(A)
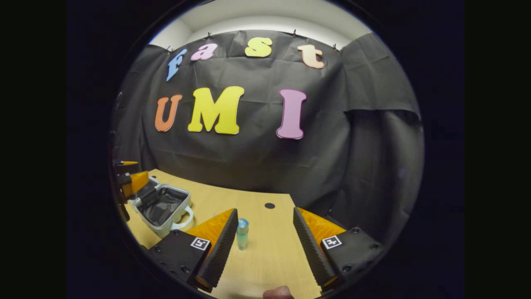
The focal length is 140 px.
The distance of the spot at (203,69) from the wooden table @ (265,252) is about 1.153 m.
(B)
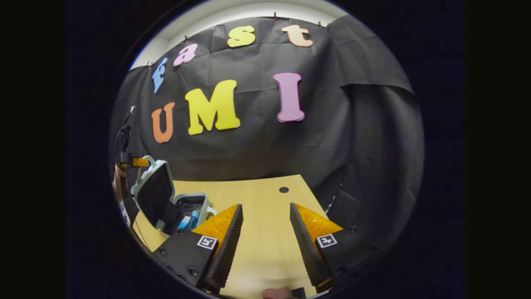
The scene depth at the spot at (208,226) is 0.092 m.
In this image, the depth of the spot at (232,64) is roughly 0.577 m.
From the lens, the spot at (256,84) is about 0.636 m away.
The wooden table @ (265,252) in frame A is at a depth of 0.364 m.
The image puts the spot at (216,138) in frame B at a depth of 0.747 m.
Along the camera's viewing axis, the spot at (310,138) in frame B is 0.782 m out.
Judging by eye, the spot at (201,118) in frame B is 0.693 m from the camera.
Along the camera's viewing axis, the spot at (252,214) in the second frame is 0.570 m out.
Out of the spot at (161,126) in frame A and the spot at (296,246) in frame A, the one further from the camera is the spot at (161,126) in frame A.
